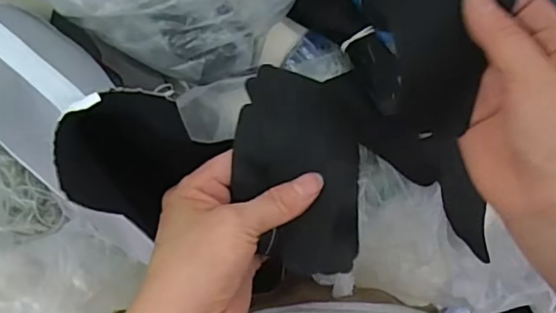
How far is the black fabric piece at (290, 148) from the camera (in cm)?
32.0
